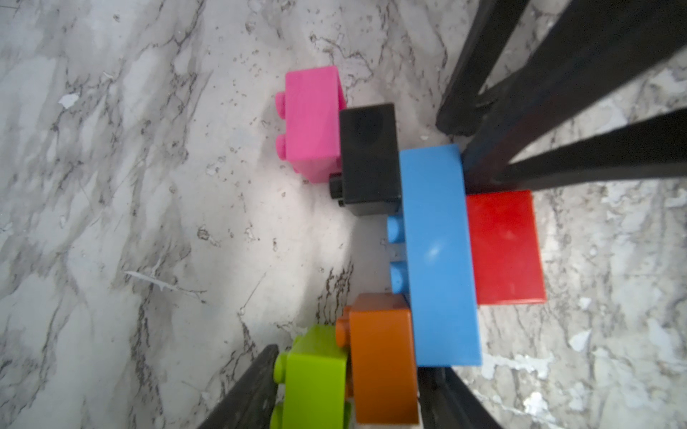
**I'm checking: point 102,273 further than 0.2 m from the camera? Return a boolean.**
false

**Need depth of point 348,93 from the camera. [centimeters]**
11.8 cm

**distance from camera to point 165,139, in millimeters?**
130 mm

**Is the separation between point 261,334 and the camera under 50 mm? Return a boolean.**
false

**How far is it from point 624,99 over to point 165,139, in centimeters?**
21.8 cm

